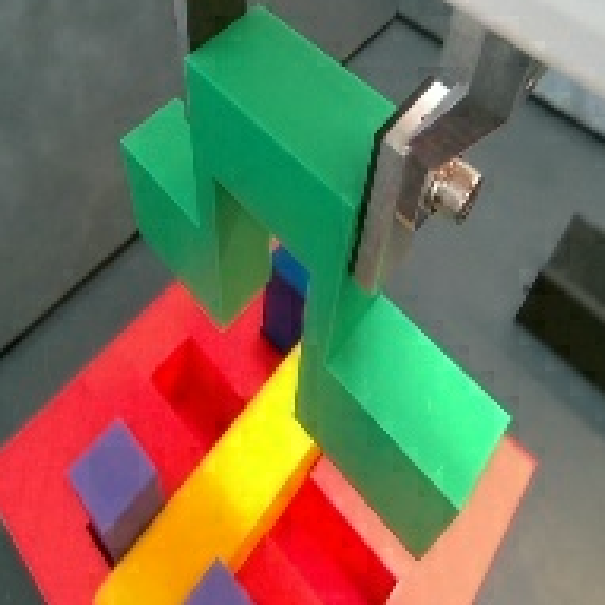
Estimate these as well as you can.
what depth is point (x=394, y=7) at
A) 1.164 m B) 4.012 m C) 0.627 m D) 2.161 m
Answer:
C)
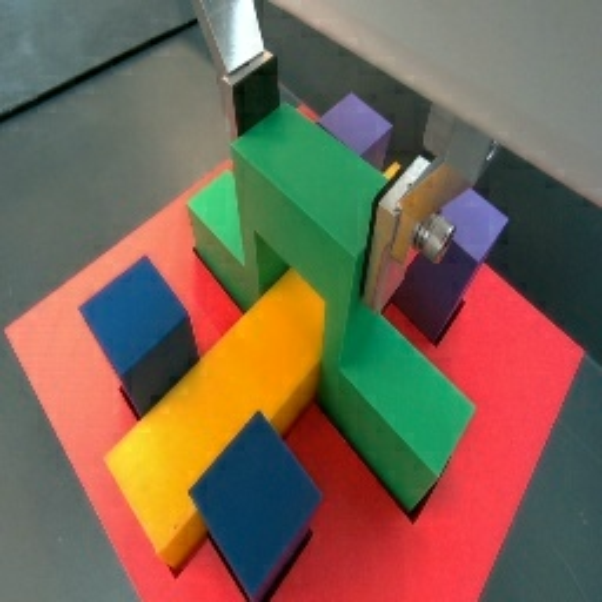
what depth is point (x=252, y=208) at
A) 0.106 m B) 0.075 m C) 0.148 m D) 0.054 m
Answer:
C)
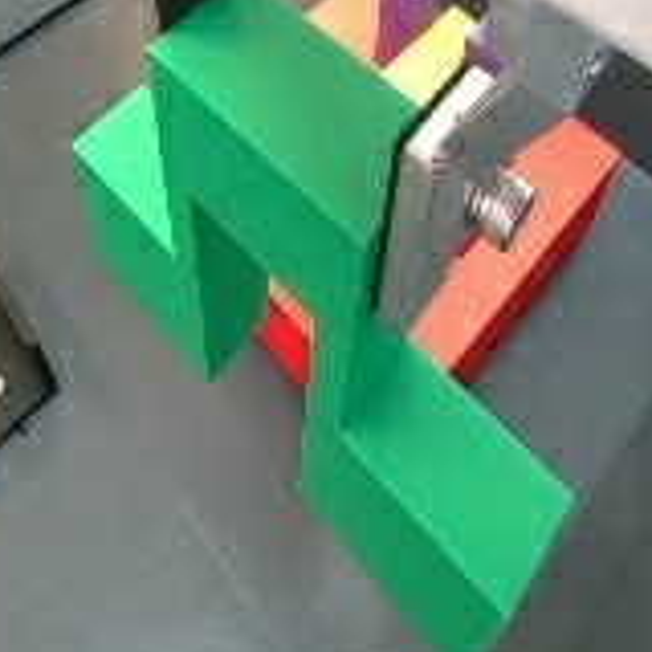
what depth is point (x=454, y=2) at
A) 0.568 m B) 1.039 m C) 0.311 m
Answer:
A)
